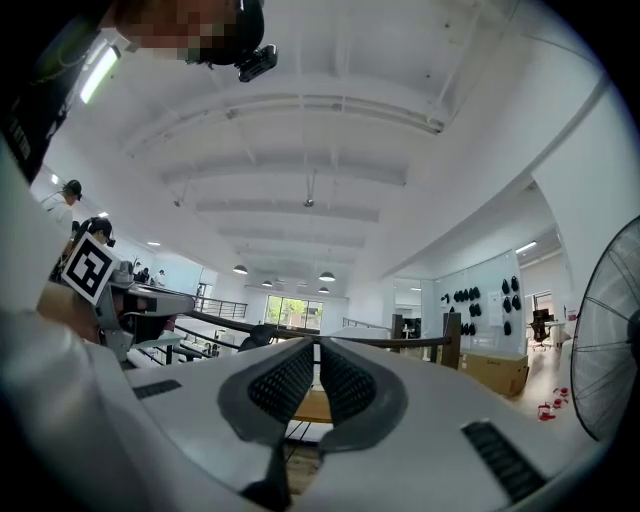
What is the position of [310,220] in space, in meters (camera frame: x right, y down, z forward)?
(-0.251, -1.055, 3.832)

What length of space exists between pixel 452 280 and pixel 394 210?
2337mm

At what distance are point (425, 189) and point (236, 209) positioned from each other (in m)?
4.236

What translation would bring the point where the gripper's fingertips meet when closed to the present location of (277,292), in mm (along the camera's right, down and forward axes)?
(-1788, 1266, 6055)

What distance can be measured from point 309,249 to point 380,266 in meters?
2.986

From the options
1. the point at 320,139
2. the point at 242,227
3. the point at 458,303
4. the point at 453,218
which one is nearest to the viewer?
the point at 453,218

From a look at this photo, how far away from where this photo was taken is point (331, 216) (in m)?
3.701

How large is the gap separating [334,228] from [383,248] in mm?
1707

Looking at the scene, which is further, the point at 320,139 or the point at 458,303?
the point at 458,303

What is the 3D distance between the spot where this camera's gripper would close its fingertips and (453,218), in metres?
1.879

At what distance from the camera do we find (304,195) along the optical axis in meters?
3.270

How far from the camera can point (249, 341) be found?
110.1 cm

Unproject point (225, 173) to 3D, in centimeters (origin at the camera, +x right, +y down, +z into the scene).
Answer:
(-187.0, -173.6, 245.7)

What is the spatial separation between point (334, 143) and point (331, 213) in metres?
1.843

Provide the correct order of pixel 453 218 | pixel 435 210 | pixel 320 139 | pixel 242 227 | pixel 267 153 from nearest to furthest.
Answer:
pixel 453 218
pixel 435 210
pixel 320 139
pixel 267 153
pixel 242 227

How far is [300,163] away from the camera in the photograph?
2.416 m

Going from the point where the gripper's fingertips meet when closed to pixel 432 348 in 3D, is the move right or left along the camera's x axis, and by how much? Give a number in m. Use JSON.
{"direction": "right", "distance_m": 1.097}

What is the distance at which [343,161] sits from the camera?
2302 millimetres

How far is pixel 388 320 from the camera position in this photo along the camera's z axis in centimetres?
338.5

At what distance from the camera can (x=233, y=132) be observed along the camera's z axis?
1.793 metres

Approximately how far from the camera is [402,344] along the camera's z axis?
45.43 inches

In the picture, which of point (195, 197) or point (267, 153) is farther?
point (195, 197)

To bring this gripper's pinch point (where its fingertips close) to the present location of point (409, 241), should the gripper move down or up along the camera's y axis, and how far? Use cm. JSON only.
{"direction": "up", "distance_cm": 36.2}

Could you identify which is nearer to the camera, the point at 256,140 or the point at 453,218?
the point at 453,218

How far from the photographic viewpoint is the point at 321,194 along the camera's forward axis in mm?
3186

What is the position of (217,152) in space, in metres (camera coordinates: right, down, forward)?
(-1.906, -2.022, 2.128)

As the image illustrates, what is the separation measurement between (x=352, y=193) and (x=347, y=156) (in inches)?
36.64
